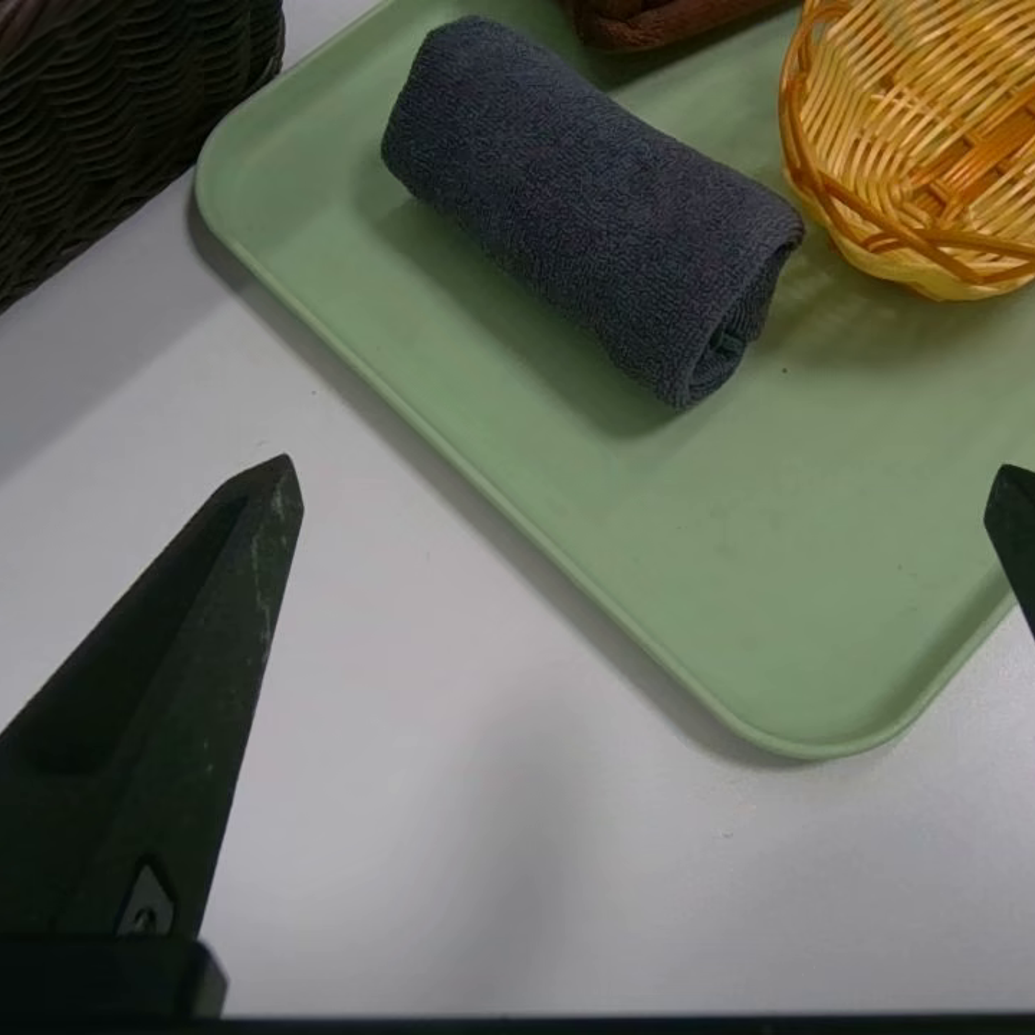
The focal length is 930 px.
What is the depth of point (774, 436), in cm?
25.8
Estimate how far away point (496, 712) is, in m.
0.238
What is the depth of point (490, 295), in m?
0.277
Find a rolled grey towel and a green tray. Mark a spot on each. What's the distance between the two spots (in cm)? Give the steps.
Rolled grey towel: at (587, 201), depth ≈ 23.2 cm
Green tray: at (804, 575), depth ≈ 24.5 cm
Difference in the image plane ≈ 11.0 cm
Depth difference = 24.5 − 23.2 = 1.3 cm
Straight-line distance = √(difference in the image plane² + depth difference²) = √(11.0² + 1.3²) = 11.1 cm
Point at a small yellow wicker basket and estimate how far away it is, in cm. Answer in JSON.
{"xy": [1032, 130], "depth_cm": 27.3}
